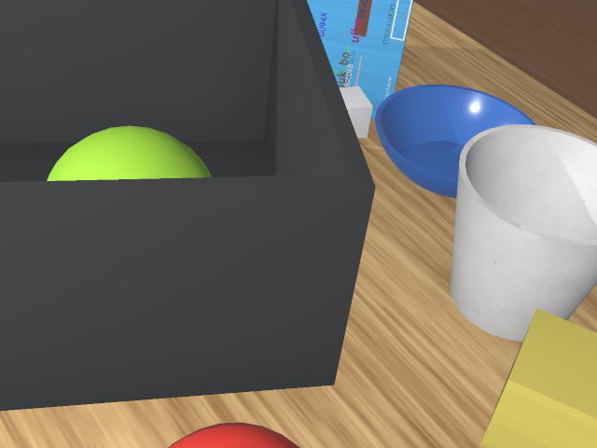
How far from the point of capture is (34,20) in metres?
0.442

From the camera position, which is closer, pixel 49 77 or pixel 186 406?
pixel 186 406

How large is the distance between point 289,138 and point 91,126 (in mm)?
135

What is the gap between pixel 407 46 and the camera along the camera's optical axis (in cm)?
63.9

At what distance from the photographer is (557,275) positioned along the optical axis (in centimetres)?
37.1

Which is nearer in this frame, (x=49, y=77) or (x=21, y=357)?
(x=21, y=357)

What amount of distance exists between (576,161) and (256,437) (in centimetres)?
23.5

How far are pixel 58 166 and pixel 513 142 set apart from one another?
8.94 inches

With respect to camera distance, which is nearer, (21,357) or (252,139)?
(21,357)

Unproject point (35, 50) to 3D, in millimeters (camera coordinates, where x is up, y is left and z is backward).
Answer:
(96, 145, -454)

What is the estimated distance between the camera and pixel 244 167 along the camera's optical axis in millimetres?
497

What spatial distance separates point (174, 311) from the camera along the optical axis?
0.332 m

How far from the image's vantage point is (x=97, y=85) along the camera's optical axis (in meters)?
0.475

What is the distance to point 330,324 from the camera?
13.92 inches

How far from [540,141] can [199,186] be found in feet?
0.685

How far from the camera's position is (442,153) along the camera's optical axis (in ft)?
1.730

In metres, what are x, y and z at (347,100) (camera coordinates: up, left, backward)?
(0.080, -0.032, -0.525)
